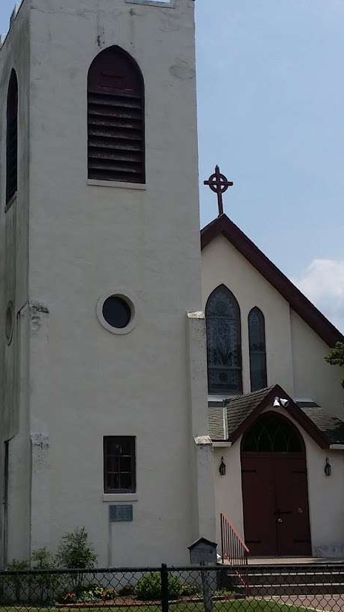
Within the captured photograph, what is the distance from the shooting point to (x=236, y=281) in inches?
986

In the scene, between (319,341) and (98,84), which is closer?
(98,84)

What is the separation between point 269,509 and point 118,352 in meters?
5.30

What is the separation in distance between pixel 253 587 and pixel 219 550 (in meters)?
2.63

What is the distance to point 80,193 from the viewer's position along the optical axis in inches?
791

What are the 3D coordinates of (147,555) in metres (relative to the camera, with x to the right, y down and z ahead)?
(-0.46, 4.62, 19.33)

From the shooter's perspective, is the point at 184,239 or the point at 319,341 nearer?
the point at 184,239

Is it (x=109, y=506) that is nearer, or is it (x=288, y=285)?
(x=109, y=506)

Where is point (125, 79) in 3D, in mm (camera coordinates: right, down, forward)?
(-950, -4657, 20938)

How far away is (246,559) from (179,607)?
3.96m

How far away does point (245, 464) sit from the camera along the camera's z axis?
73.6 feet

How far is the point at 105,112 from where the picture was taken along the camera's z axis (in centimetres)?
2064

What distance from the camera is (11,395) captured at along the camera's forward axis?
20.5m

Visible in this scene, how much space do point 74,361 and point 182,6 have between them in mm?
7991

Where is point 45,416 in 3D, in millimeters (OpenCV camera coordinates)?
(-2340, 2039, 19040)

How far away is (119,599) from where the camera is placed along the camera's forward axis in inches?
717

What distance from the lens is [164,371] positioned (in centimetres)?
2008

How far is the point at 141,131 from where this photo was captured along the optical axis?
20.9 meters

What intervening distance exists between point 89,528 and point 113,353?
10.7 ft

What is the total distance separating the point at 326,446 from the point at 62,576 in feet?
23.0

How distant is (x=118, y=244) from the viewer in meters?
20.2
